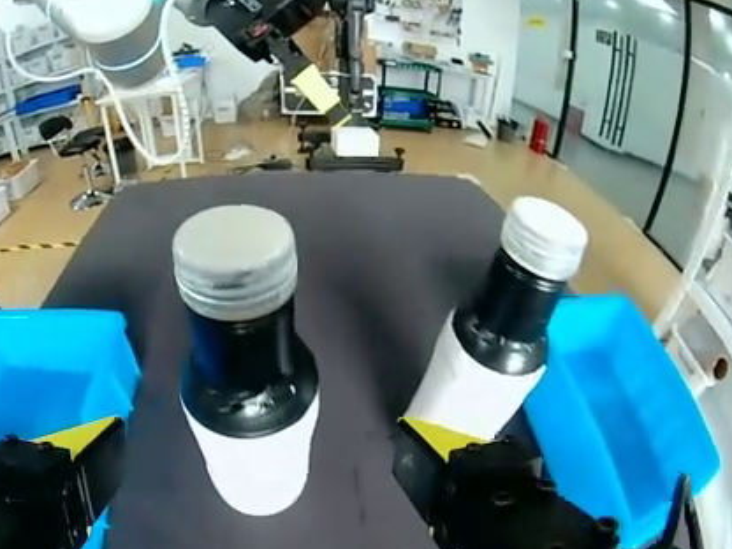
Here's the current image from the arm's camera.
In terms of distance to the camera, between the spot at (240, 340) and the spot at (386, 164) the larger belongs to the spot at (386, 164).
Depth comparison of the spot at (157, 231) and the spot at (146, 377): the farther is the spot at (157, 231).
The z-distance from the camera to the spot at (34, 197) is one hundred ninety-seven centimetres.
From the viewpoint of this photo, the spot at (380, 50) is three hundred seventy-four centimetres away.
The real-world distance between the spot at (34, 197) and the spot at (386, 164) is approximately two hundred sixty-nine centimetres.
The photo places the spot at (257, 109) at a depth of three hundred sixty-one centimetres.
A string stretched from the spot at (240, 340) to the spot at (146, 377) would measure twenty-three centimetres.
